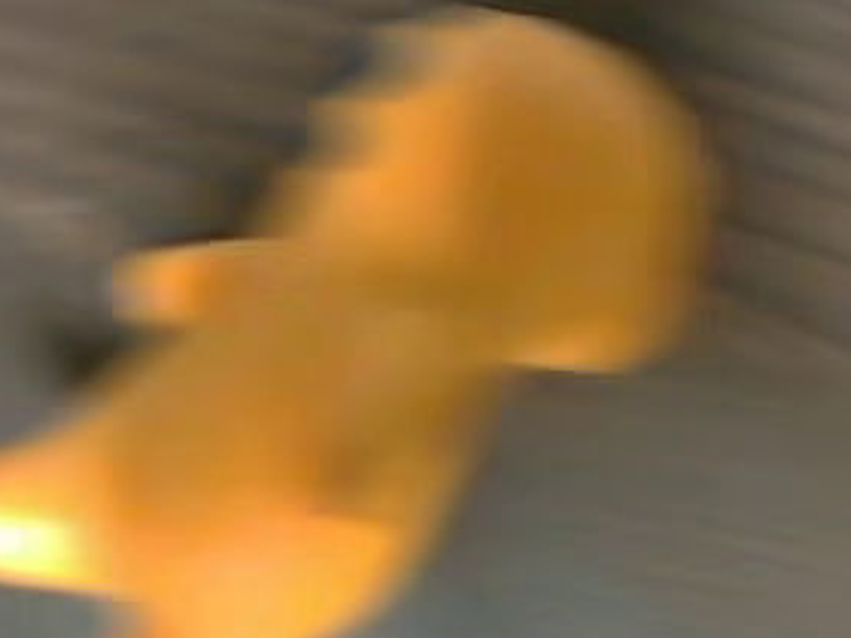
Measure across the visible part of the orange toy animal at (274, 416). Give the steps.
Actual size ~ 13.0 cm
Opposite edges: (58, 587), (671, 103)
Size in the image = sqrt((671 - 58)**2 + (587 - 103)**2) = 781 px
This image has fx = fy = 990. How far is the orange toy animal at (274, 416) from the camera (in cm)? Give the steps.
Depth = focal length * actual size / size in the image = 990 * 13.0 / 781 = 16.5 cm
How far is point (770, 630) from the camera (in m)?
0.226
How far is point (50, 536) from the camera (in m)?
0.153
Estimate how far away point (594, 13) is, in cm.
22.3
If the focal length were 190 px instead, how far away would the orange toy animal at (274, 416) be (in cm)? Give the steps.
Depth = focal length * actual size / size in the image = 190 * 13.0 / 781 = 3.2 cm
